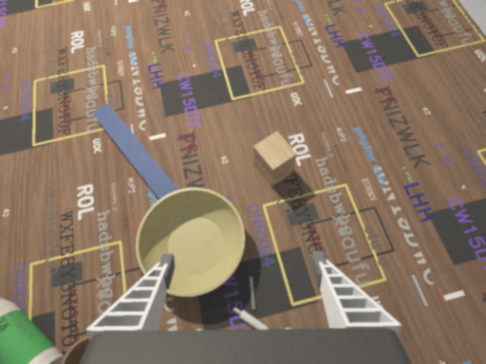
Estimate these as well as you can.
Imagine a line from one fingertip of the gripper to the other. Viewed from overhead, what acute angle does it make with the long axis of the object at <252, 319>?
33°.
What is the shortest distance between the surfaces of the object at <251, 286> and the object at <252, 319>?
6 millimeters.
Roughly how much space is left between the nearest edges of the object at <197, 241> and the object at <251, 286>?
26 millimeters.
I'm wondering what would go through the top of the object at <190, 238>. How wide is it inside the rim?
123 millimeters.
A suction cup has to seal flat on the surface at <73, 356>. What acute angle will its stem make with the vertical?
87°.
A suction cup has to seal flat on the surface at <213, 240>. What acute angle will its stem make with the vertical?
0°.
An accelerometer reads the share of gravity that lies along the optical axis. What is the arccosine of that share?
23°.
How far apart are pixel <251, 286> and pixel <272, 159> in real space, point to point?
157 millimeters.
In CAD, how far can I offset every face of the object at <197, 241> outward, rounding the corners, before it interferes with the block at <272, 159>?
63 millimeters.
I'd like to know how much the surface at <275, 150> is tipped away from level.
0°.
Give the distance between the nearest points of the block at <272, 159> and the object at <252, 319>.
161 millimeters.
